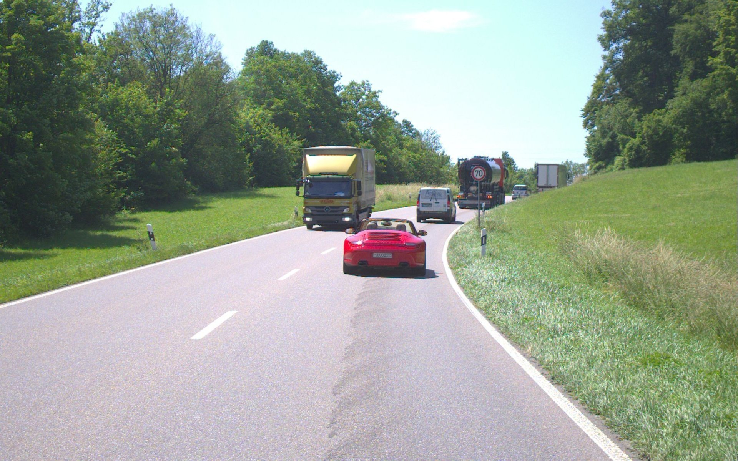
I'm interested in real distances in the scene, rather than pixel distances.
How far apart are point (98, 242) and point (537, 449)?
61176 millimetres

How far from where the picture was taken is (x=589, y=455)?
27.4 feet

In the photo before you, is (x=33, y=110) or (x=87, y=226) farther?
(x=87, y=226)

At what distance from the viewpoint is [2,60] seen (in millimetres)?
65872

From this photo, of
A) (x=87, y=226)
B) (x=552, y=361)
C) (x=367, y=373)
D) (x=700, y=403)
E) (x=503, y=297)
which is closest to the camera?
(x=700, y=403)

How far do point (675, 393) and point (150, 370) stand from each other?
5.04m

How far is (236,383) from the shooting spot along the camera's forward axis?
1163 cm

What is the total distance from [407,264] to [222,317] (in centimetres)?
997

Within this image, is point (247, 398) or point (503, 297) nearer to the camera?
point (247, 398)

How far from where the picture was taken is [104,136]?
74.2 metres

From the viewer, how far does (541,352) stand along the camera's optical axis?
14.2 metres

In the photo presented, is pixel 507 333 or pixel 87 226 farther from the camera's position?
pixel 87 226

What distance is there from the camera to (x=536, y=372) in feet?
41.9

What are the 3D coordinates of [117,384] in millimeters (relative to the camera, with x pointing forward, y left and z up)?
(11472, 2175, -1371)

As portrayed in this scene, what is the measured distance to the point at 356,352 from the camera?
14133 mm

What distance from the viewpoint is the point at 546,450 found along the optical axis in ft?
27.9

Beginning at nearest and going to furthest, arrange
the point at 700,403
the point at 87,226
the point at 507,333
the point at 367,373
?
1. the point at 700,403
2. the point at 367,373
3. the point at 507,333
4. the point at 87,226

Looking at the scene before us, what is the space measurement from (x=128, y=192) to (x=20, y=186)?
1174cm

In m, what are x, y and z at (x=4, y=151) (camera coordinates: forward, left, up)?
(74.32, 20.42, 4.14)

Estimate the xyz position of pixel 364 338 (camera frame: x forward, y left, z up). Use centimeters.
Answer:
(1570, 3, -134)

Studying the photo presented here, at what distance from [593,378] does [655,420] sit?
7.66 ft

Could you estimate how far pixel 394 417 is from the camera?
9.83m

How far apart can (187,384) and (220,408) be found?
142cm
